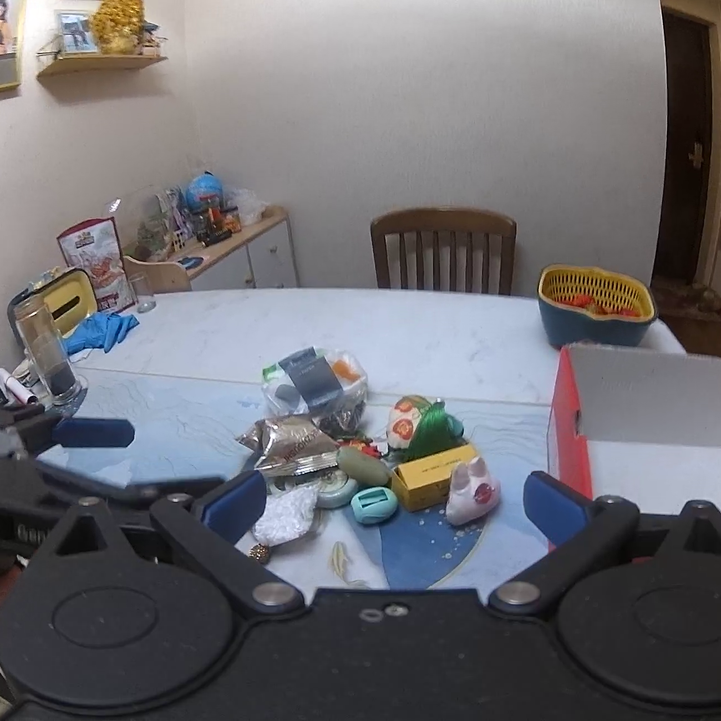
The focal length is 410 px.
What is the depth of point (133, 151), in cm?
96.0
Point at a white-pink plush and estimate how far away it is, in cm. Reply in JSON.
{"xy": [473, 490], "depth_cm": 32.2}
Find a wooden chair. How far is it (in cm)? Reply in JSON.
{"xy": [442, 249], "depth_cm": 131.6}
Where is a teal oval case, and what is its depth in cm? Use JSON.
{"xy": [373, 505], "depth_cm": 33.4}
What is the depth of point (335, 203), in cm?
132.2
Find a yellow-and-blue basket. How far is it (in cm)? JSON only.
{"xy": [595, 310], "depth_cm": 50.0}
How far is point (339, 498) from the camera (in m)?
0.353
